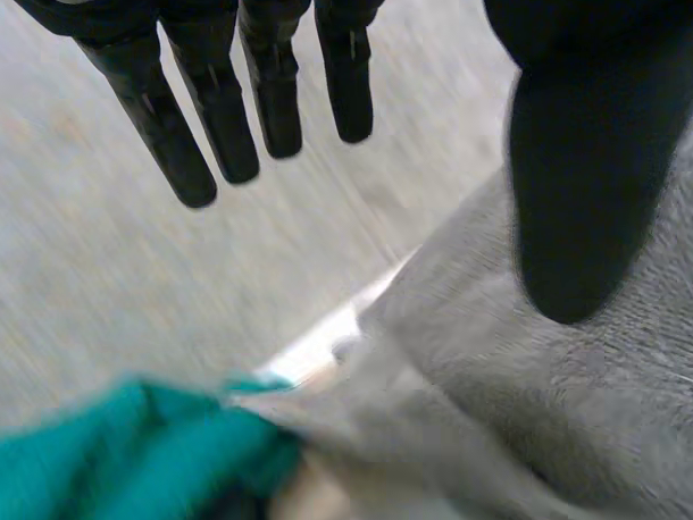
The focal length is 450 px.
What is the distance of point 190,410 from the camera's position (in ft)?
1.03

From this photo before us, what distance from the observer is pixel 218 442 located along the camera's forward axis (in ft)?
0.80

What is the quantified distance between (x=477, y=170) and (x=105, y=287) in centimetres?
55.3

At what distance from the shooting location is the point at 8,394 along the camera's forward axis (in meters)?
0.56

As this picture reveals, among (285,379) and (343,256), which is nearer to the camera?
(285,379)

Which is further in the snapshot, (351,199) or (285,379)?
(351,199)

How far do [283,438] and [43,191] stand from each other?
0.48 metres

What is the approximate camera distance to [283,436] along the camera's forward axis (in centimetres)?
27.5

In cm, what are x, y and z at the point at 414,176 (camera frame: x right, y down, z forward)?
(10.0, -12.3, 66.1)

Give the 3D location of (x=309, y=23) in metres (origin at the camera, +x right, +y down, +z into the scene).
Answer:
(-0.050, -0.324, 0.612)

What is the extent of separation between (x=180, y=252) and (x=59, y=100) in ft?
0.77

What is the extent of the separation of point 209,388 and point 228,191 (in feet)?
0.90

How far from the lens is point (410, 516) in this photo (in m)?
0.22

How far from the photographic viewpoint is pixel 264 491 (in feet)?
0.85

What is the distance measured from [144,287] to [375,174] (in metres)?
0.35

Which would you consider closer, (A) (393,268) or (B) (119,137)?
(B) (119,137)

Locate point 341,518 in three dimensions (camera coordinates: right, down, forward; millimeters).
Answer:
(-3, 135, 230)

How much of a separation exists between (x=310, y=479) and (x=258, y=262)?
402 mm

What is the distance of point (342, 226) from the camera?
0.64 meters

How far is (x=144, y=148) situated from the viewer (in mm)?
578

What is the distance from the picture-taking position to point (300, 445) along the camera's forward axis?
10.61 inches
